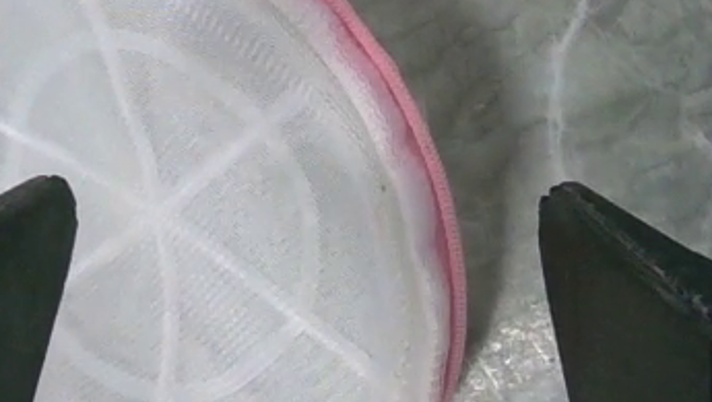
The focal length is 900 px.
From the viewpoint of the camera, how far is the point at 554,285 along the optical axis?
0.464 feet

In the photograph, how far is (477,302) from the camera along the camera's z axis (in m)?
0.191

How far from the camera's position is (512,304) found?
0.616 feet

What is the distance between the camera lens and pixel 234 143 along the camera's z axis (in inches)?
7.77

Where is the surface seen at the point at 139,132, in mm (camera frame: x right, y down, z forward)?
(-51, -16, 209)

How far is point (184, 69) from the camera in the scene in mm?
193

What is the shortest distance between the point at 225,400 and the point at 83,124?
74 millimetres

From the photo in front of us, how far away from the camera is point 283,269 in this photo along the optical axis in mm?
202

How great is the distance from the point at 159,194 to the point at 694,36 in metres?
0.123

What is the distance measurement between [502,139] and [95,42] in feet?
0.308

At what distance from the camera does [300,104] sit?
179 millimetres

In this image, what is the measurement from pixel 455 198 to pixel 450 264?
0.015m

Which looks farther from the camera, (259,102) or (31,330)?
(259,102)

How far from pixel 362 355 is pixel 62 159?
0.296 feet

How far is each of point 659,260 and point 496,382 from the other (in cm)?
9.5

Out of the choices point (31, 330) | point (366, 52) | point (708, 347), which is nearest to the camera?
point (708, 347)

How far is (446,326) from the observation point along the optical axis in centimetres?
17.9

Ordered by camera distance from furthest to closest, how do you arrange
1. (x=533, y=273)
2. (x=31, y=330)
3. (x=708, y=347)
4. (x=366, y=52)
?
(x=533, y=273)
(x=366, y=52)
(x=31, y=330)
(x=708, y=347)

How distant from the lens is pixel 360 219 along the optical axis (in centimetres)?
18.4

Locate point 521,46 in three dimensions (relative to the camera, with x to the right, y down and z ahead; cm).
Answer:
(3.1, -3.0, 16.9)

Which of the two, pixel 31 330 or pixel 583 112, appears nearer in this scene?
pixel 31 330

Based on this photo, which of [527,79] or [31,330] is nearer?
[31,330]

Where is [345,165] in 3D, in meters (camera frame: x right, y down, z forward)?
(-0.002, -0.007, 0.181)
